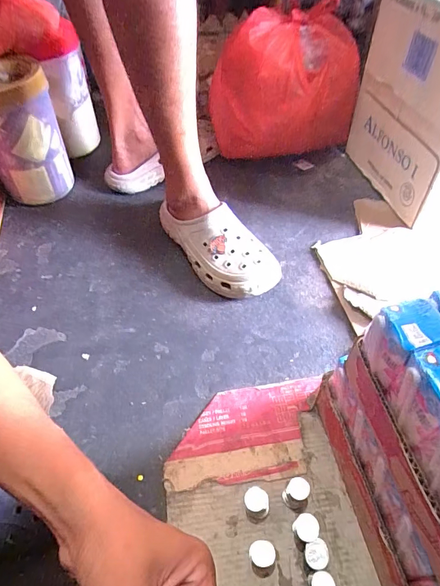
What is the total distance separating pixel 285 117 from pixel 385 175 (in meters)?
0.228

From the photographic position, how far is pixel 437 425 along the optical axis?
10.03 inches

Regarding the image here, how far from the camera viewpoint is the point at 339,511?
16.57 inches

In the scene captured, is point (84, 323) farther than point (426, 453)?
Yes

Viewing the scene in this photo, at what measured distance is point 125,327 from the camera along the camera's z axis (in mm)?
599

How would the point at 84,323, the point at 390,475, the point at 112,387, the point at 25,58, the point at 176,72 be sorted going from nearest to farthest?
the point at 390,475, the point at 176,72, the point at 112,387, the point at 84,323, the point at 25,58

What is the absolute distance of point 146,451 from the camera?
47.6 centimetres

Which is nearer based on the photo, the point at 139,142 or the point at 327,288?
the point at 327,288

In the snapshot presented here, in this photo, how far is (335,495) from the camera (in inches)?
17.01

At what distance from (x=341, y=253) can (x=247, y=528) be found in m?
0.496

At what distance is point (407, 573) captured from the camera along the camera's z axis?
32.7cm

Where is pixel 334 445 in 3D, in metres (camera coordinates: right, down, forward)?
(0.138, 0.184, 0.440)

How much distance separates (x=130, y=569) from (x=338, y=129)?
83.2cm

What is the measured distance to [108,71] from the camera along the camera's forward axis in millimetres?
652

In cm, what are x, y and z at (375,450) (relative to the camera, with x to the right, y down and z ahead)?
(15.3, 15.6, 36.2)

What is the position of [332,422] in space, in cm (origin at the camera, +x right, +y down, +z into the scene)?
(13.6, 15.7, 44.4)

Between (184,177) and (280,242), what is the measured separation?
0.719 ft

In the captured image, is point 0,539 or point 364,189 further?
point 364,189

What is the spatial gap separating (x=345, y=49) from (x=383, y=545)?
777 mm

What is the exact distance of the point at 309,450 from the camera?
0.465 metres

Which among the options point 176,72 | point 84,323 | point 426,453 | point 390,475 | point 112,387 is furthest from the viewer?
point 84,323

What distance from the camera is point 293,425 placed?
0.487 meters

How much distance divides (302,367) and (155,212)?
0.428 metres
